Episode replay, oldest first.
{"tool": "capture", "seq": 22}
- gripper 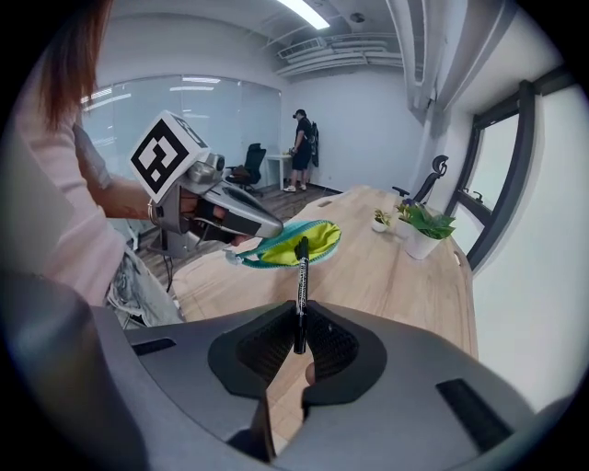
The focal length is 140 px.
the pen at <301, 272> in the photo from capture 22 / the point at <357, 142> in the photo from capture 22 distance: 3.020 metres.
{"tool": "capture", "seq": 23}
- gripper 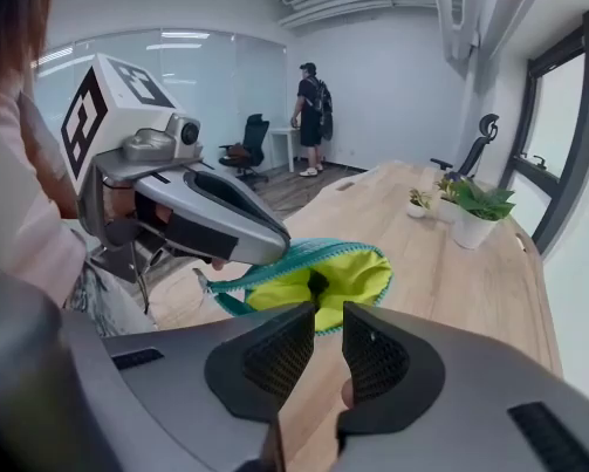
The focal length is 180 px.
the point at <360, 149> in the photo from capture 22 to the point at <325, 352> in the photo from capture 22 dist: 3.054 metres.
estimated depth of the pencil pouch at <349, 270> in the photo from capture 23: 0.130 metres.
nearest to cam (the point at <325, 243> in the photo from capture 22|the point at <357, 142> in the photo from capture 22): The point at <325, 243> in the photo from capture 22.
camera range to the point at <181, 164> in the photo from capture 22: 0.090 metres.
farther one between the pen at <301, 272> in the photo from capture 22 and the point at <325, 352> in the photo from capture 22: The pen at <301, 272> in the photo from capture 22.
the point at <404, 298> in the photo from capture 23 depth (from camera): 0.262 metres.
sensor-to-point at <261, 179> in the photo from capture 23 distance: 2.861 metres.
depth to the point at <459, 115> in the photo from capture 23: 1.348 metres.
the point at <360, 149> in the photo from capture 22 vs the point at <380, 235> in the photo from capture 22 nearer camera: The point at <380, 235> in the photo from capture 22.
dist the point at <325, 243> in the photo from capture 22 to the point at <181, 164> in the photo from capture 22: 0.185 metres.
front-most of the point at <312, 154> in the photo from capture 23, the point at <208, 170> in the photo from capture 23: The point at <208, 170> in the photo from capture 23.
